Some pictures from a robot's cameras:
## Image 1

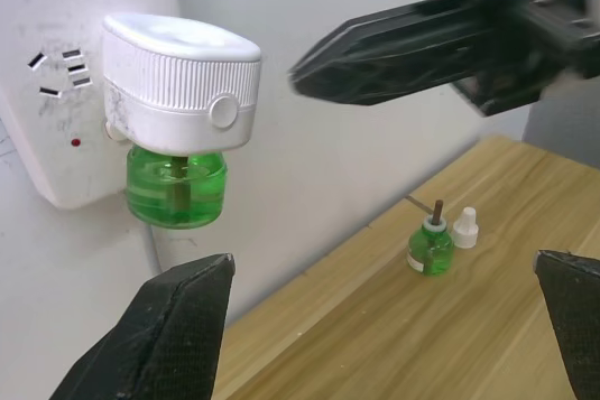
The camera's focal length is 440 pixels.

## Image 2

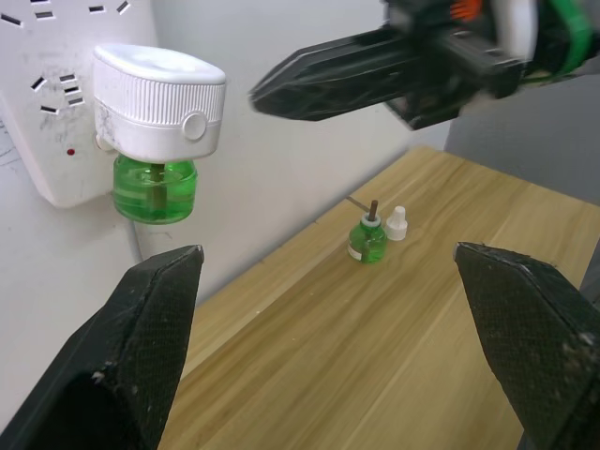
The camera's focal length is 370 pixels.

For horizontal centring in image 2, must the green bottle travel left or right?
Right.

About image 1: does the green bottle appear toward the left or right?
Left.

